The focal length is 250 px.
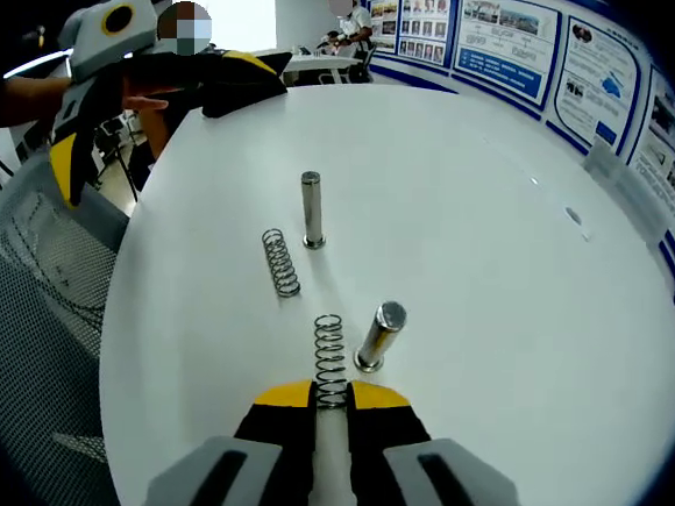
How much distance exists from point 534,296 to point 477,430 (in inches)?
4.91

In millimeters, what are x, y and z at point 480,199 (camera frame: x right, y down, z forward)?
(160, -62, 239)

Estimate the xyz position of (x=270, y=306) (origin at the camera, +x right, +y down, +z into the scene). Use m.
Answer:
(-0.042, 0.034, 0.148)

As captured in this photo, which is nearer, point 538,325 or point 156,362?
point 156,362

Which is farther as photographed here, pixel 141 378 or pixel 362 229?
pixel 362 229

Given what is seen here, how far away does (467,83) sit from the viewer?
1.87 m

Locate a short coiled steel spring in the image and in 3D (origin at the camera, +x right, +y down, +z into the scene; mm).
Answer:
(327, 356), at (-5, 58, 128)

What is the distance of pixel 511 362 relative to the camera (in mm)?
122

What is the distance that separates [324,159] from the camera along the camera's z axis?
27.3 cm

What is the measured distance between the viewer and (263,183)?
0.24 m

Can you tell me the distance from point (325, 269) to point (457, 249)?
0.11 metres

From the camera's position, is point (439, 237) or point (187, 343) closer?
point (187, 343)

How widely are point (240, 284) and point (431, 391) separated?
0.455 feet

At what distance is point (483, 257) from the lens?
18.2 centimetres

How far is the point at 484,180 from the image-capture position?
10.60 inches

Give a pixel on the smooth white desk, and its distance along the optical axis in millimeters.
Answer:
(481, 236), 198 millimeters

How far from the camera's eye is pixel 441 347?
0.434 ft

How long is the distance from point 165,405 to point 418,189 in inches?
11.06

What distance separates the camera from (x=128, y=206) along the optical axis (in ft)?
5.09
